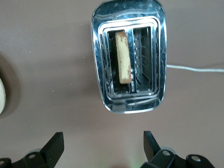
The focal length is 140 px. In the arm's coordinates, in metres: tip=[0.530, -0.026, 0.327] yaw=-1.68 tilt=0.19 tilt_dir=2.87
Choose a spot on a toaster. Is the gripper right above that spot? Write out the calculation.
Toaster: pixel (101, 88)
Spot straight below the gripper: (109, 90)
Gap right in the image ~ -0.018 m
Gap up in the image ~ 0.004 m
Image right, in the arm's axes = (cos(yaw), sin(yaw)) = (cos(-1.68), sin(-1.68)) = (-0.109, -0.994)
Image up, in the arm's axes = (-sin(yaw), cos(yaw)) = (0.994, -0.109)
Move = gap right * image right + gap up * image up = -0.018 * (-0.109, -0.994) + 0.004 * (0.994, -0.109) = (0.006, 0.017) m
Goal = tip + move = (0.530, -0.026) + (0.006, 0.017) = (0.536, -0.009) m
Length of the move = sqrt(0.006**2 + 0.017**2) = 0.018 m
Lined up (within 0.02 m)? 0.018 < 0.02, so yes
